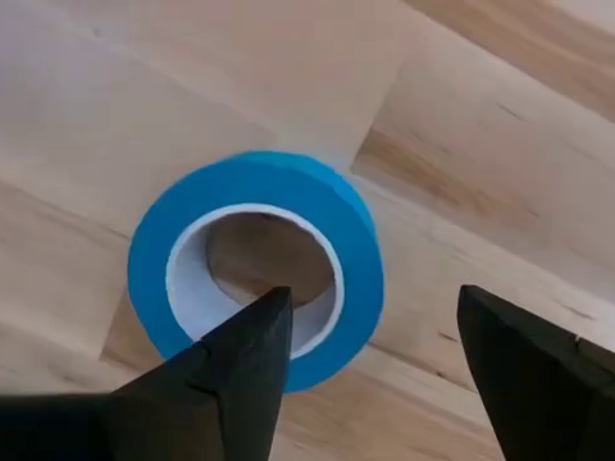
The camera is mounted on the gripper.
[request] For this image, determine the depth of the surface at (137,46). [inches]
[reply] Approximately 4.4 inches.
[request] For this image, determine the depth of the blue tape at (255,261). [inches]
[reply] Approximately 5.0 inches.
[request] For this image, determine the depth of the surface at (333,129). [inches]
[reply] Approximately 4.5 inches.
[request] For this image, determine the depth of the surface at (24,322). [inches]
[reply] Approximately 5.4 inches.
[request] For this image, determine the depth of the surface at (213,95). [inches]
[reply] Approximately 4.5 inches.
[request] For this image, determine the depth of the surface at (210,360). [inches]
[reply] Approximately 2.7 inches.
